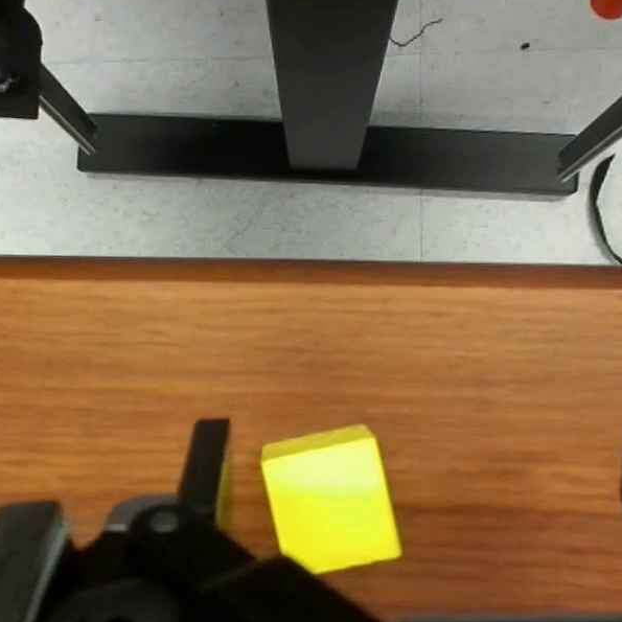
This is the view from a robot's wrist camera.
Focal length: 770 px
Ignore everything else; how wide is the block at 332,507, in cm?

~3.3 cm

